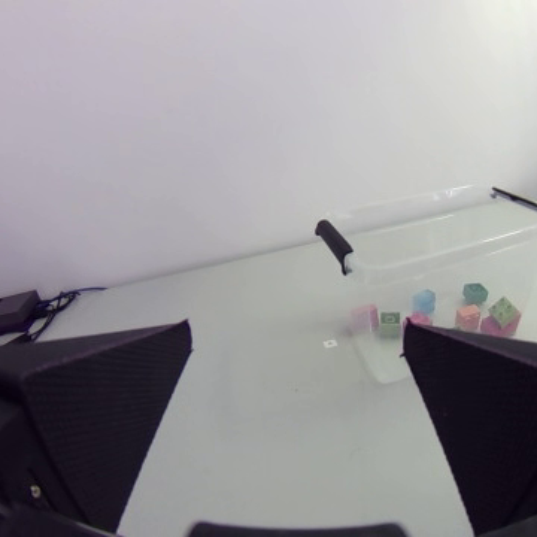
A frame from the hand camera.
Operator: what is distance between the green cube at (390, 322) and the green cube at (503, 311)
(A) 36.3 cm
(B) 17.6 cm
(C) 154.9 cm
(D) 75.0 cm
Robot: (B) 17.6 cm
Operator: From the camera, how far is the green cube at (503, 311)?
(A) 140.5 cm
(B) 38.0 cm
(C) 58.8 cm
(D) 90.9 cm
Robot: (B) 38.0 cm
